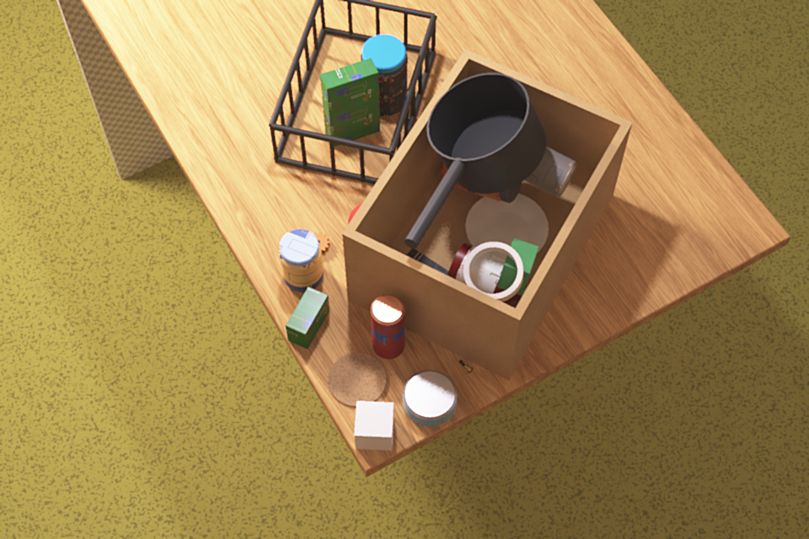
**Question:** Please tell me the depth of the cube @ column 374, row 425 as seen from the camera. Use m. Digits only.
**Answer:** 2.01

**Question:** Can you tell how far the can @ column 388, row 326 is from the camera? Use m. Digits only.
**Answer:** 2.02

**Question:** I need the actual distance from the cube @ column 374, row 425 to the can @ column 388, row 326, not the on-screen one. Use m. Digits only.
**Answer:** 0.15

